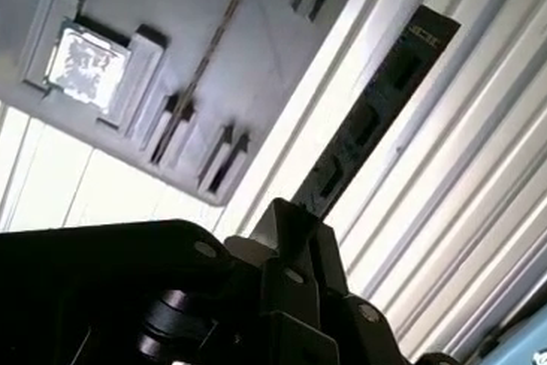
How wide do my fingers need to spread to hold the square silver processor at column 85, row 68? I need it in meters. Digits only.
0.036
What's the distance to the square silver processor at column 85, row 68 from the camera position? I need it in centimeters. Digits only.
31.0
